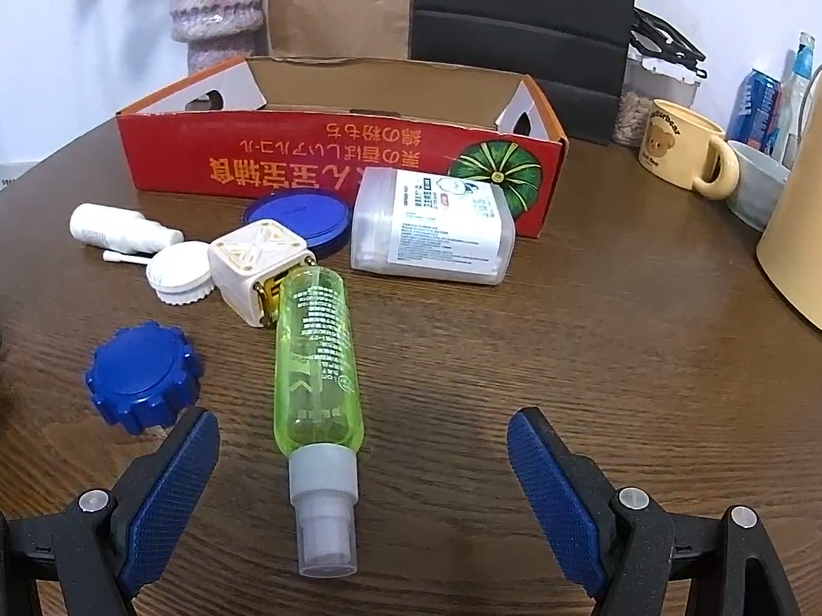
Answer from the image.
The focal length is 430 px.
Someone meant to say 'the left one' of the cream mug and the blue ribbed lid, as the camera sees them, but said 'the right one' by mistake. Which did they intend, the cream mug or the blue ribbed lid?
the blue ribbed lid
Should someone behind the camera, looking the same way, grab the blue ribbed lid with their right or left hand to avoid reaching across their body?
left
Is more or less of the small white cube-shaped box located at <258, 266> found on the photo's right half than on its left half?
less
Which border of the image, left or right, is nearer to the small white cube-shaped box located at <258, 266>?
left
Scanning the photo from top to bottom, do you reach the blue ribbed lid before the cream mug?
no
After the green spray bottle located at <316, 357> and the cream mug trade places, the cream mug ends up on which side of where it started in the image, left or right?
left
